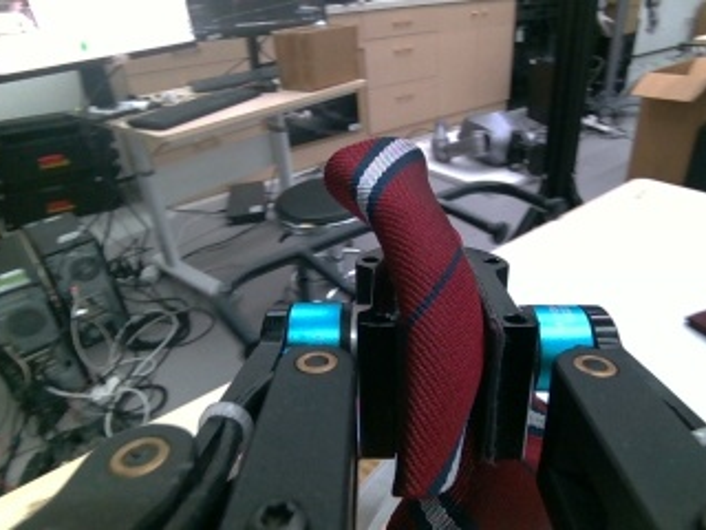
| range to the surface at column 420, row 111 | 3.1m |
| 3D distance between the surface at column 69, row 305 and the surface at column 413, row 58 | 2.4m |
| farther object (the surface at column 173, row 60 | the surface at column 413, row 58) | The surface at column 413, row 58 |
